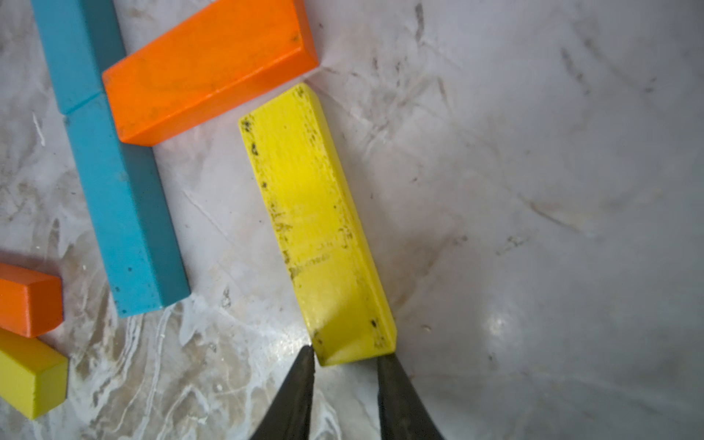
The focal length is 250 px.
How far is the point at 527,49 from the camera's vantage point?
2.99 inches

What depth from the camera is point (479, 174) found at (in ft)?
0.27

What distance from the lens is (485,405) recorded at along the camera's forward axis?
8.8 cm

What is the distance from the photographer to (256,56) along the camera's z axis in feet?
0.28

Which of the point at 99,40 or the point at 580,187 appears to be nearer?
the point at 580,187

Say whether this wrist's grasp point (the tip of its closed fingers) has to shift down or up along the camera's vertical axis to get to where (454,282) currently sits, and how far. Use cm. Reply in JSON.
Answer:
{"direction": "up", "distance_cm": 2.9}

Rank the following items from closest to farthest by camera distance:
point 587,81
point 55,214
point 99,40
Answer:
point 587,81 → point 99,40 → point 55,214

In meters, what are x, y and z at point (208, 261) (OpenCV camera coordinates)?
(-0.065, 0.019, 0.115)

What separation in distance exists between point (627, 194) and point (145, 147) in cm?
18.2

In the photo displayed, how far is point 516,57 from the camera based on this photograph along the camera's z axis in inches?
3.02

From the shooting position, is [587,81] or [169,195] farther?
[169,195]

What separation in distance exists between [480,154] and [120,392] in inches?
8.42

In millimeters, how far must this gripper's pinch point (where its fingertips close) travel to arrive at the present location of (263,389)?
48

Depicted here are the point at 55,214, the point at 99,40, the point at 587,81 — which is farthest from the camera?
the point at 55,214

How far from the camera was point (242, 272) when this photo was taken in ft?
0.36

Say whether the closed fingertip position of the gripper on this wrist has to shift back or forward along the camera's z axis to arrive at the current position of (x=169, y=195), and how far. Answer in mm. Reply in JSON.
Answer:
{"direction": "forward", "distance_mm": 22}

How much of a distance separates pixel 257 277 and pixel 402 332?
2.54 inches

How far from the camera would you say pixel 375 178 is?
0.09m

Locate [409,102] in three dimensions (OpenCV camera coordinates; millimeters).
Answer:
(22, -38, 86)

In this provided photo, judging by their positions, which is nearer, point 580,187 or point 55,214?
point 580,187

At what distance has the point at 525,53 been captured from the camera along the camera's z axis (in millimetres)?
76

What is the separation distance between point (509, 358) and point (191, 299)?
0.447 feet

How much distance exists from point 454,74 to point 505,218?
0.156 ft

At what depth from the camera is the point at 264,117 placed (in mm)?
85

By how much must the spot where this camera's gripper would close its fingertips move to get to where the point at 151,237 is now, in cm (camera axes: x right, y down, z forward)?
(-8.6, -4.3, 1.2)

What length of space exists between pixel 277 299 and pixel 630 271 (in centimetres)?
12.2

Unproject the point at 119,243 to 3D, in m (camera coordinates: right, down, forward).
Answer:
(-0.100, 0.010, 0.108)
